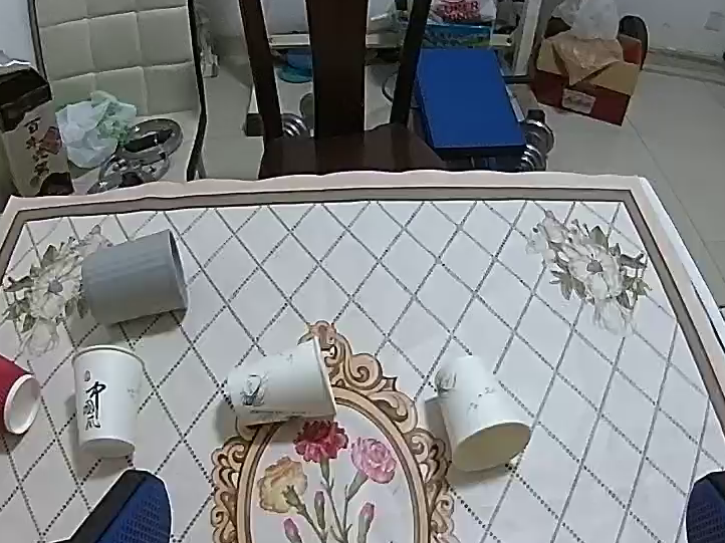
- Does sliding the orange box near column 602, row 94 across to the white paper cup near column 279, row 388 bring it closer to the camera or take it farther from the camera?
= closer
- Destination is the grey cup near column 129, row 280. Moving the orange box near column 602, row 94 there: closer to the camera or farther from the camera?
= closer
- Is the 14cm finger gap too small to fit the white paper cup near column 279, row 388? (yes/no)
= No.
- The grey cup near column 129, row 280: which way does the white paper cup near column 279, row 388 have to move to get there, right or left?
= left
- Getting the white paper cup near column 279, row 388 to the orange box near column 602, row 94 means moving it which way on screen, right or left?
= right
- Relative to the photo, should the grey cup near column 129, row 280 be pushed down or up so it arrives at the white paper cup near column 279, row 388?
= down
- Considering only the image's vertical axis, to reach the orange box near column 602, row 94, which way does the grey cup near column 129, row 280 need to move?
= up
